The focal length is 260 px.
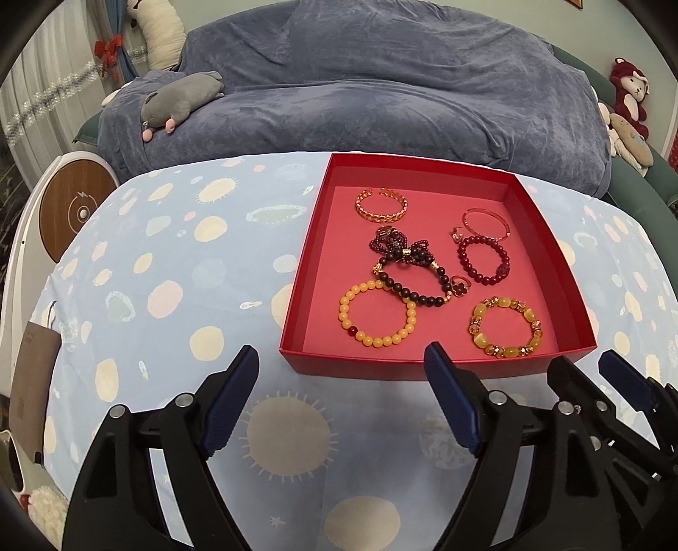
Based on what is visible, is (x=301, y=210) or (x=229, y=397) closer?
(x=229, y=397)

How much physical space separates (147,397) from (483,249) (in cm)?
36.4

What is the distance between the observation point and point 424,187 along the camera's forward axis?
308 millimetres

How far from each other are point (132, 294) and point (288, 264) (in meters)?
0.196

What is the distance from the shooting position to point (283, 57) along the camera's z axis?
884 millimetres

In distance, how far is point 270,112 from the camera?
723 millimetres

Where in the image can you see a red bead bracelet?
[482,260]

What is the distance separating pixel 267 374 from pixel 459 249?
21.6 centimetres

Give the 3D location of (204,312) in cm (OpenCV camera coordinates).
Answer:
(-12.7, 3.5, 22.0)

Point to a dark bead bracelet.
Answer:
(415, 276)

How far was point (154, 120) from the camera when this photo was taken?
2.302 feet

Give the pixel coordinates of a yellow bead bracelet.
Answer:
(376,316)

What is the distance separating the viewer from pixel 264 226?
0.288 meters

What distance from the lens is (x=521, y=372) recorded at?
0.516 feet

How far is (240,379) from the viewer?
8.6 centimetres

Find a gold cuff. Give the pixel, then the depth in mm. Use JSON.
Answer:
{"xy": [381, 206], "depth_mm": 297}

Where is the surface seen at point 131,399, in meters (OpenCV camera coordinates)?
(-0.192, 0.115, 0.162)

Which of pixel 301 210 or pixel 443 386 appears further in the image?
pixel 301 210

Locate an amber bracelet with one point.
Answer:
(506, 326)

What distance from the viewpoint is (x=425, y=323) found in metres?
0.205

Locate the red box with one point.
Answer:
[423,369]

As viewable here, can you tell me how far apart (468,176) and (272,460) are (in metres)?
0.358

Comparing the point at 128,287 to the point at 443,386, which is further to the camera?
the point at 128,287
